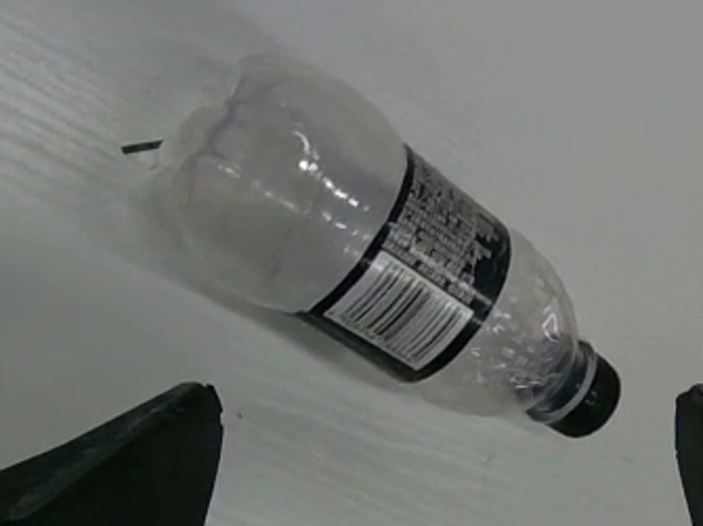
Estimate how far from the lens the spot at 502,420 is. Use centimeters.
~29.1 centimeters

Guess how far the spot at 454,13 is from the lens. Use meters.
~0.278 meters

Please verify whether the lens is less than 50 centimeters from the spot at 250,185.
yes

